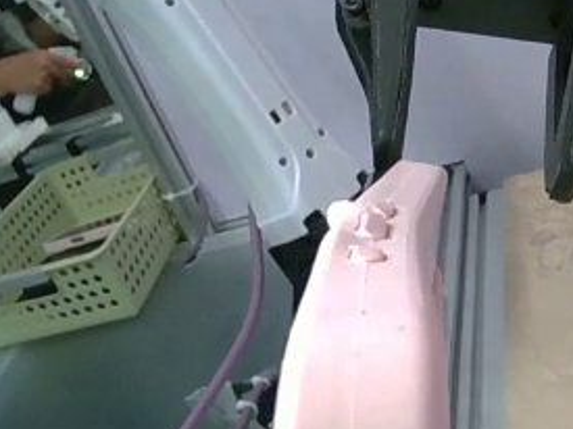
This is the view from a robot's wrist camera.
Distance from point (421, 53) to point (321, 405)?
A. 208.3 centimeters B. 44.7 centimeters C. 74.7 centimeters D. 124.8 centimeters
C
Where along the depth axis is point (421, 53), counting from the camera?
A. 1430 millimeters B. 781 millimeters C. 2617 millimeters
B
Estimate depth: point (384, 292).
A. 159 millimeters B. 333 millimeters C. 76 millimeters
C
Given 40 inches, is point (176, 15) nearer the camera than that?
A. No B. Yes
B
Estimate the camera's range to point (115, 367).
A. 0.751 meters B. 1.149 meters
A
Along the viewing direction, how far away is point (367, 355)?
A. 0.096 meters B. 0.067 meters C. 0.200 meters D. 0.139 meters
B
